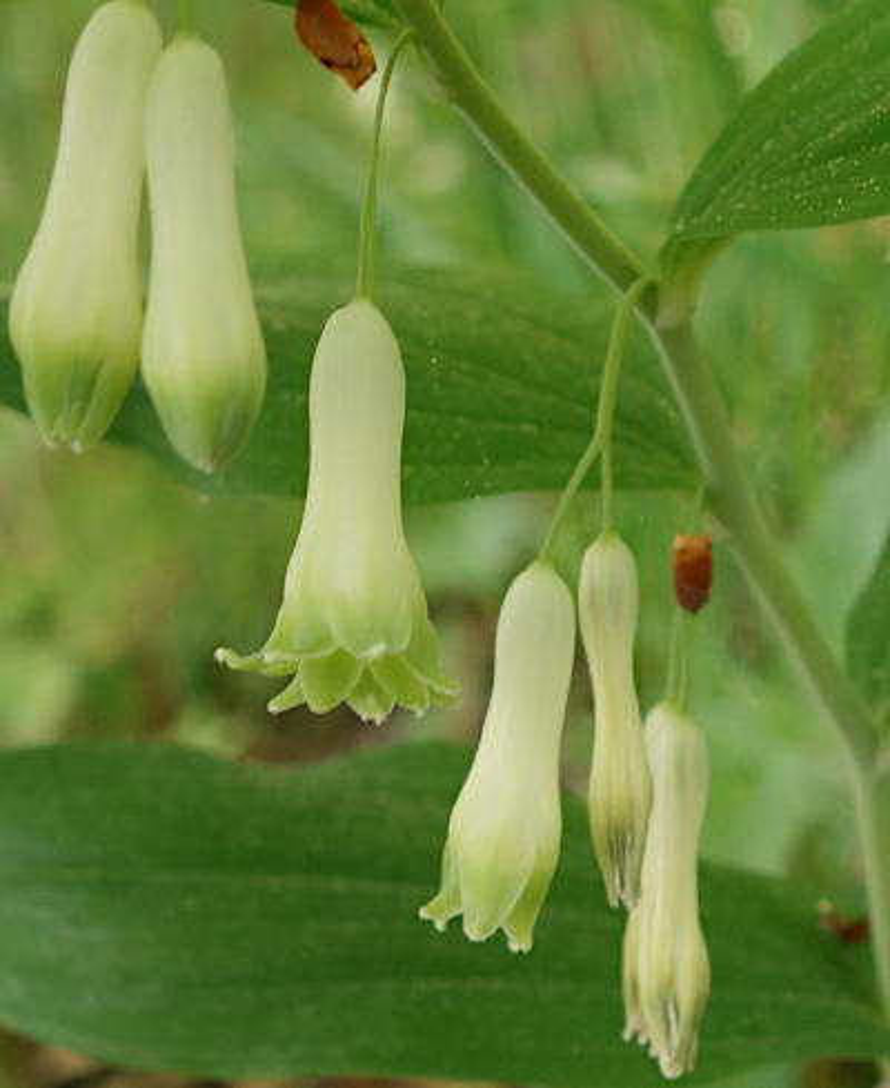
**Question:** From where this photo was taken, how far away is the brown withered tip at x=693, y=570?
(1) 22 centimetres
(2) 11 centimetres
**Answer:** 2

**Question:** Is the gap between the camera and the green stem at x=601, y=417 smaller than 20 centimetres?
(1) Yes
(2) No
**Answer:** 1

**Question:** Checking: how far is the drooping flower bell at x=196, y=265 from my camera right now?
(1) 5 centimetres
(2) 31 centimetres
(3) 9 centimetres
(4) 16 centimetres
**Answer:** 3

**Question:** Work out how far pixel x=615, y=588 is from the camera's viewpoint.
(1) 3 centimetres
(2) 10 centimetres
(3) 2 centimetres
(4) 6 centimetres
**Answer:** 2

